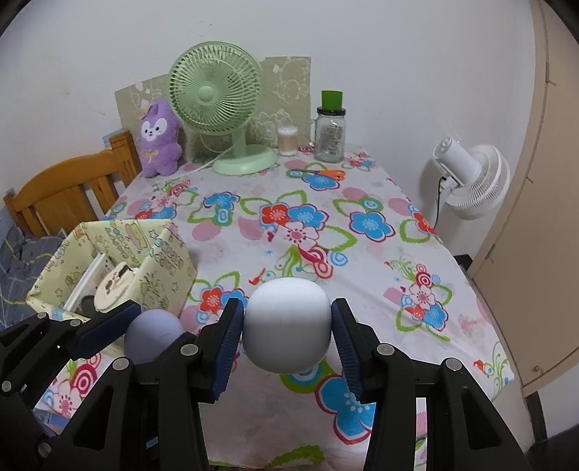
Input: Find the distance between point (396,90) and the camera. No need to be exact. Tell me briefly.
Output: 0.58 meters.
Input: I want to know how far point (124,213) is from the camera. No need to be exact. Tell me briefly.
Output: Somewhere near 0.45 meters.
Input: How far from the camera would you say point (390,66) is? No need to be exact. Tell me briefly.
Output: I'd say 0.53 meters.
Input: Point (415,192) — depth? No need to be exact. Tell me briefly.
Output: That's 0.83 meters.
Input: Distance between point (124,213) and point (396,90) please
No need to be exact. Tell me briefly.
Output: Around 0.83 meters.
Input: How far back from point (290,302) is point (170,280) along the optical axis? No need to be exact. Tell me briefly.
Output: Roughly 0.12 meters farther from the camera.
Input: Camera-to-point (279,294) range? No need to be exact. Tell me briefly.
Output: I'd say 0.12 meters.
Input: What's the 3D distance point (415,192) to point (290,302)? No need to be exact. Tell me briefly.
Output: Somewhere around 0.90 meters.
